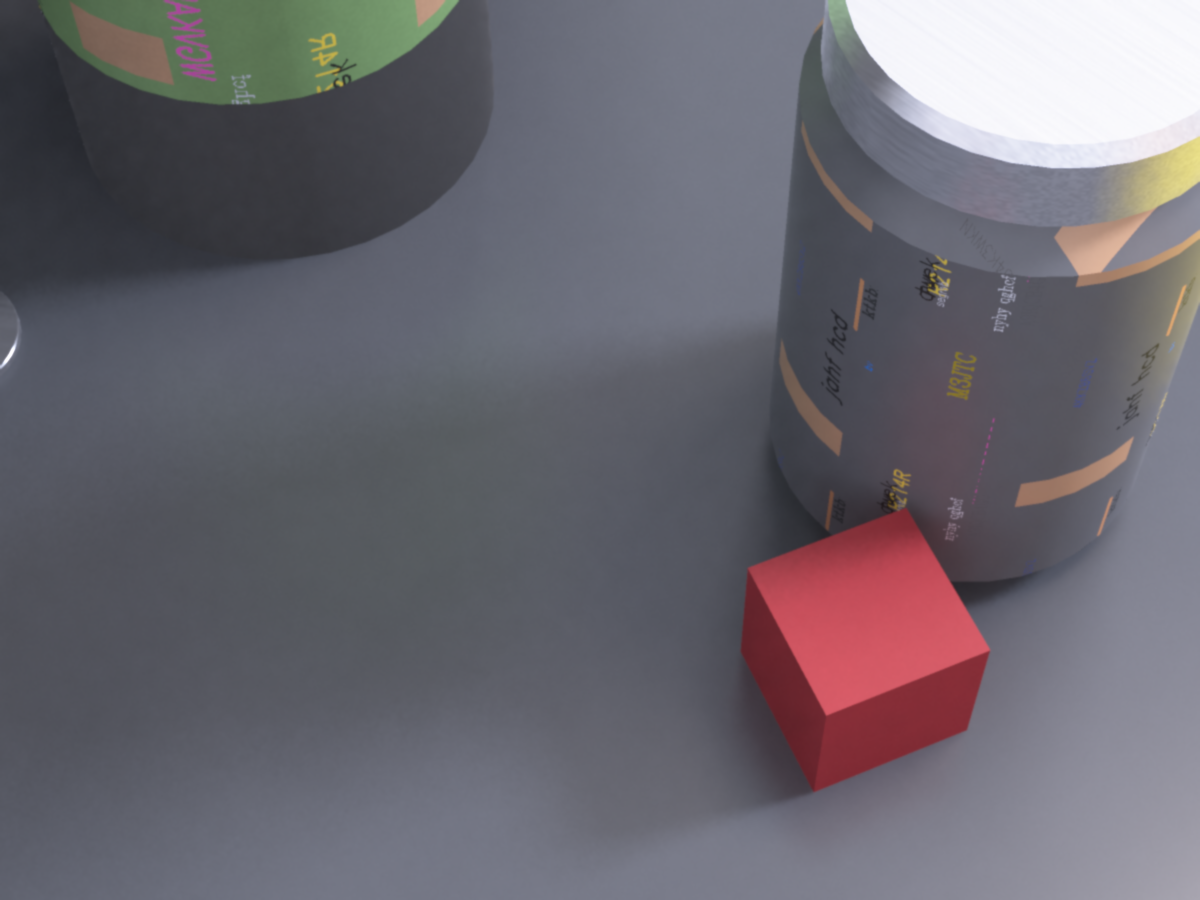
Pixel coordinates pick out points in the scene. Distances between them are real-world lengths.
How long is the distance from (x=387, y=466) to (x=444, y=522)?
1.5 cm

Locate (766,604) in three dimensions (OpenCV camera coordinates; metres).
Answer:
(0.024, 0.022, 0.314)

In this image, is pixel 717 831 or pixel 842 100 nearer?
pixel 842 100

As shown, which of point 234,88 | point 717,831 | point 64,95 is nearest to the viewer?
point 717,831

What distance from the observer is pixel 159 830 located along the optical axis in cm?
32.3

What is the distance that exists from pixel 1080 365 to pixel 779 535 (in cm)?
7.3

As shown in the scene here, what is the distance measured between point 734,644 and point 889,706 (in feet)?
0.117

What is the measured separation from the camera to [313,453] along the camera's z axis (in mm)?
359

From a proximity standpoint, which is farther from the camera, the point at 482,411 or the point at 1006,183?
the point at 482,411

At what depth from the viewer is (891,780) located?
326mm

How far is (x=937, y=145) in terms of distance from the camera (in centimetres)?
26.3

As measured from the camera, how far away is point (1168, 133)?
0.854 ft

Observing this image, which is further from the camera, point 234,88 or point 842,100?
point 234,88

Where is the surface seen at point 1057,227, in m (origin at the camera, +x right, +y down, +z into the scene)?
(0.057, -0.028, 0.272)

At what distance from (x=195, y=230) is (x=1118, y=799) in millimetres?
180

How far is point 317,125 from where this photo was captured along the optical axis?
1.165ft

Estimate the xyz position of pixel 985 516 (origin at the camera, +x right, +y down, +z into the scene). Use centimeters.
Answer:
(5.7, 1.0, 32.1)

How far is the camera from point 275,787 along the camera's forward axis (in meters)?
0.327

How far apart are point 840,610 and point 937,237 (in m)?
0.063

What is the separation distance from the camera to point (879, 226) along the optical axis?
0.913ft

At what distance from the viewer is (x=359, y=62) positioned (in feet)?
1.142

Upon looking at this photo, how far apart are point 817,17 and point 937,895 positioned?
17.4 cm

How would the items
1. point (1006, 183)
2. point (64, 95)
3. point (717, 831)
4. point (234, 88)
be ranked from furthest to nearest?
point (64, 95)
point (234, 88)
point (717, 831)
point (1006, 183)
